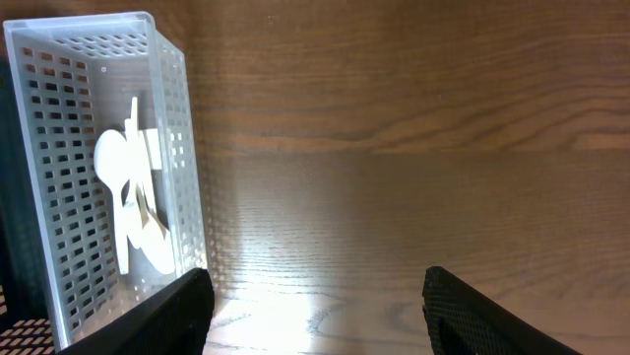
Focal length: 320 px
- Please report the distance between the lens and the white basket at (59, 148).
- 0.302 m
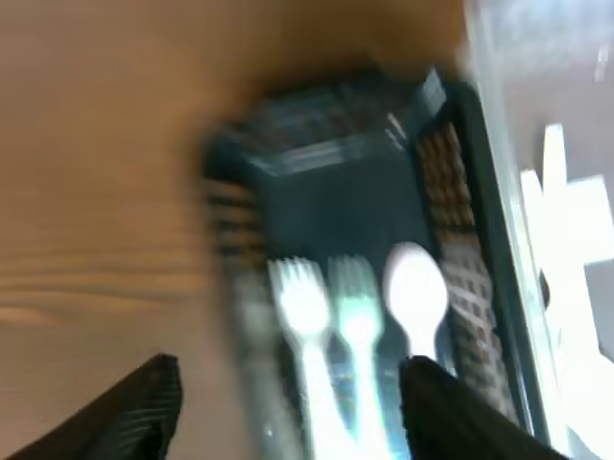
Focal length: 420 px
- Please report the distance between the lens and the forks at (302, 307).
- 0.268 m
